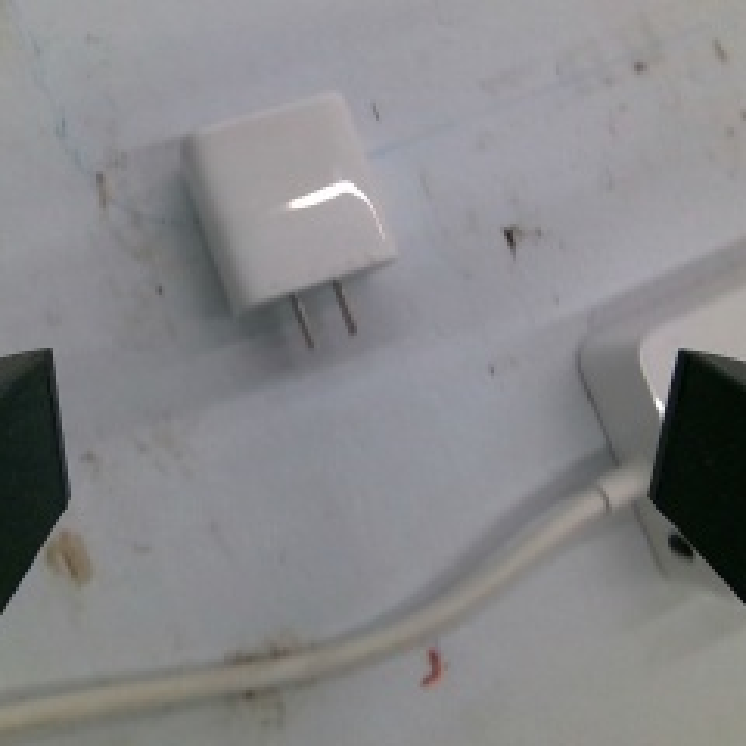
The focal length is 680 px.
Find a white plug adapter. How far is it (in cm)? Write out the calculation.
Location: (281, 194)
Opposite edges: (212, 251), (373, 202)
Apparent size = sqrt((373 - 212)^2 + (251 - 202)^2) = 168 px
Real size ≈ 4.4 cm
Depth = focal length * real size / apparent size = 680 * 4.4 / 168 = 17.8 cm
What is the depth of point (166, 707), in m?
0.19
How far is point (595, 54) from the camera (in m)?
0.22
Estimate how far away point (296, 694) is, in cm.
19.8
